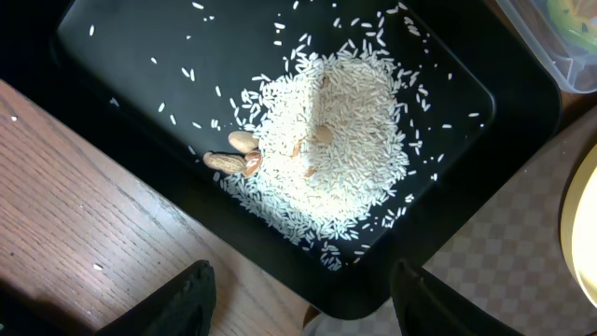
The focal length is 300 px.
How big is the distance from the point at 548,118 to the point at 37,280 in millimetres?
356

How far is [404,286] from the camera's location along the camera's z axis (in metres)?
0.087

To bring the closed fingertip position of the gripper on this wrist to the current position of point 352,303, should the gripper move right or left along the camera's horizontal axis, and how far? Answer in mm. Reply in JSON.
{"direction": "right", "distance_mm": 35}

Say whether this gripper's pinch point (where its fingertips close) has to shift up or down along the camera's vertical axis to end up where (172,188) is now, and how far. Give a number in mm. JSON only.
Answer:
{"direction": "up", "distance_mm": 22}

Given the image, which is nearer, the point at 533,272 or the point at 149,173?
the point at 149,173

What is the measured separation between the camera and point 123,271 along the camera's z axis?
0.224 metres

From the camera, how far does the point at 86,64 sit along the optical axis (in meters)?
0.187

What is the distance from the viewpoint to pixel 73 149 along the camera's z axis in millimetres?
201

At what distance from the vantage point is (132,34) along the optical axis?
0.183 meters

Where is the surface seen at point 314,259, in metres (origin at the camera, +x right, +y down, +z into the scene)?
(0.010, 0.067, 0.223)

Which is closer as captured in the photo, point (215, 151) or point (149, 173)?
point (149, 173)

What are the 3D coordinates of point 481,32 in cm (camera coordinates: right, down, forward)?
(10.0, -7.5, 16.5)

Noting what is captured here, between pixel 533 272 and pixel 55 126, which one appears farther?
pixel 533 272

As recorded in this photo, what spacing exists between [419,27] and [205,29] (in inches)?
5.22

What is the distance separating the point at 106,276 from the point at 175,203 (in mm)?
112

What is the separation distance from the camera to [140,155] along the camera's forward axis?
17.9 cm

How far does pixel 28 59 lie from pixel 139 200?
0.336ft

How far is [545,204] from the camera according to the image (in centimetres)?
22.2

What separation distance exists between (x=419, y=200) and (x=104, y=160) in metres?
0.219

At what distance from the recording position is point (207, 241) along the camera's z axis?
22.1 centimetres

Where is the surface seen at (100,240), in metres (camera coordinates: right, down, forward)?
(-0.145, 0.052, 0.217)

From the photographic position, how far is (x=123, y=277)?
22.5cm

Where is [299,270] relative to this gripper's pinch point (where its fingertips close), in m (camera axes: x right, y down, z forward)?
(0.000, 0.035, 0.110)

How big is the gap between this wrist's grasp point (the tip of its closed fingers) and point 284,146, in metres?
0.116

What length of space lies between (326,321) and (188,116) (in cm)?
18.4

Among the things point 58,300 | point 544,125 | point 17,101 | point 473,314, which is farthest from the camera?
point 58,300

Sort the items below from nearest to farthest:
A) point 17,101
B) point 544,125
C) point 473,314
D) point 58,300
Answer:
point 473,314
point 544,125
point 17,101
point 58,300
